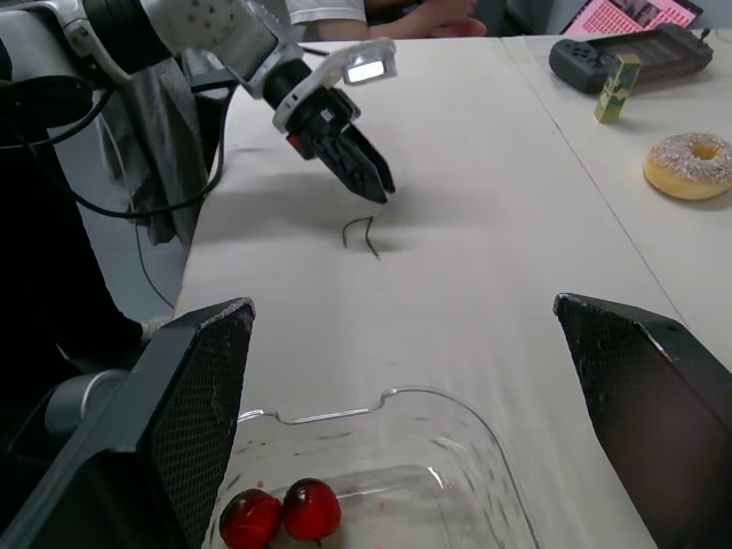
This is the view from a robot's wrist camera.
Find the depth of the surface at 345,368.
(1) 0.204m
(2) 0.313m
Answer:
(2)
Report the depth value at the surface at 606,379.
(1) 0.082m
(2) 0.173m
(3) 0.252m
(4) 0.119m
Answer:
(1)
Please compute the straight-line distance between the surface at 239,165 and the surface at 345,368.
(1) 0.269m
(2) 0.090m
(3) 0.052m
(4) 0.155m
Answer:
(1)
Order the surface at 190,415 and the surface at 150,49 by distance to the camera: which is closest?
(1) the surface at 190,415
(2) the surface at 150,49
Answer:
(1)
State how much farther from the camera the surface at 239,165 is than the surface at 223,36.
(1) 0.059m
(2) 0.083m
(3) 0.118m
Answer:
(3)
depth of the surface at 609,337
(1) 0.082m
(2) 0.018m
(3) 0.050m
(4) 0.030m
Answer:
(1)
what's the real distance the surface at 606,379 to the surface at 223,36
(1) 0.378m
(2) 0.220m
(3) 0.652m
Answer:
(1)
